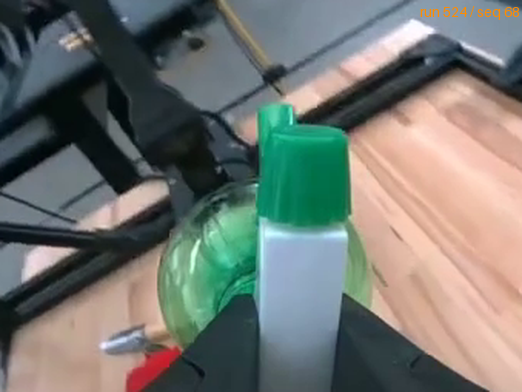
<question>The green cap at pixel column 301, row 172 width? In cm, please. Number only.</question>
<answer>1.5</answer>
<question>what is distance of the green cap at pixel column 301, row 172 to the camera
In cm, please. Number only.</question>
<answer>8.2</answer>
